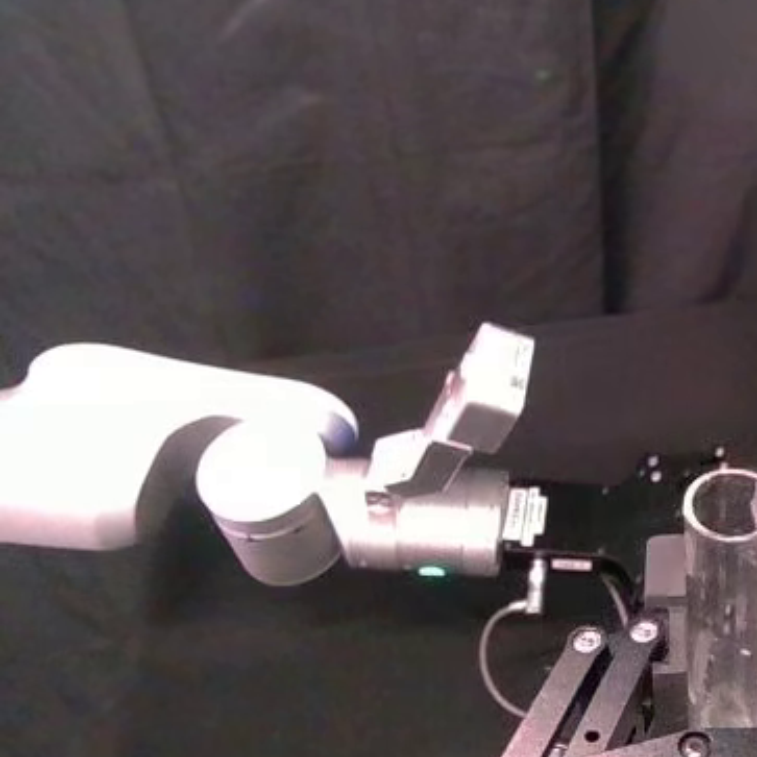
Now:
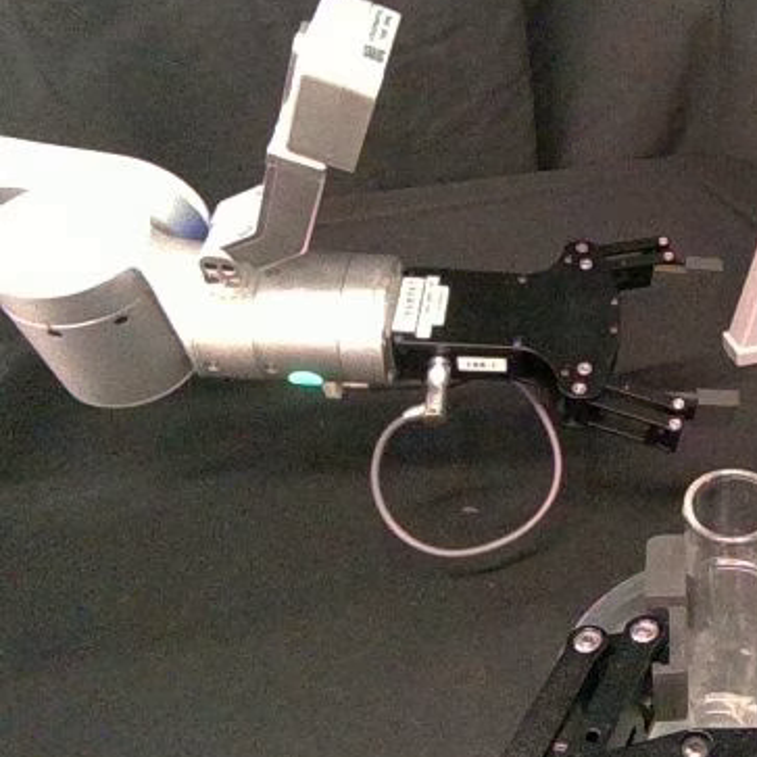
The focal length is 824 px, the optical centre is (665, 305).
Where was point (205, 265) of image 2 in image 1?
[368, 495]
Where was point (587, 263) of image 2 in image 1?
[656, 476]
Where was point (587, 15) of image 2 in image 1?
[654, 186]
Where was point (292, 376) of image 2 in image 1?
[423, 570]
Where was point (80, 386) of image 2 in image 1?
[258, 571]
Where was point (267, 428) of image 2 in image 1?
[381, 580]
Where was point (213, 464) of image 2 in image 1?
[339, 613]
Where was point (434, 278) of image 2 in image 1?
[535, 489]
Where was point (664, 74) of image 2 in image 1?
[720, 233]
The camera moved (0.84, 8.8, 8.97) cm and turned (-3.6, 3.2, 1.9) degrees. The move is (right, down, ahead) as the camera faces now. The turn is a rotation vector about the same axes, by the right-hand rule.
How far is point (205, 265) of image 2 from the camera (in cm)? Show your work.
Same point in image 1: (368, 495)
Lens distortion: small
Without the rotation = (368, 495) rotated by (3.6, -3.2, -1.9) degrees = (325, 455)
Disparity in y = 455 - 265 = 190 px
Pixels from centre = 455 - 305 = 150 px
Depth = (focal length · move down - pixels from centre · move ahead) / disparity = (824 · 8.8 - 150 · 8.97) / 190 = (7251.2 - 1345.5) / 190 = 5905.7 / 190 = 31.1 cm
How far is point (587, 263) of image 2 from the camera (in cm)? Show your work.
Same point in image 1: (656, 476)
Lens distortion: small
Without the rotation = (656, 476) rotated by (3.6, -3.2, -1.9) degrees = (615, 424)
Disparity in y = 424 - 263 = 161 px
Pixels from centre = 424 - 305 = 119 px
Depth = (focal length · move down - pixels from centre · move ahead) / disparity = (824 · 8.8 - 119 · 8.97) / 161 = (7251.2 - 1067.43) / 161 = 6183.77 / 161 = 38.4 cm
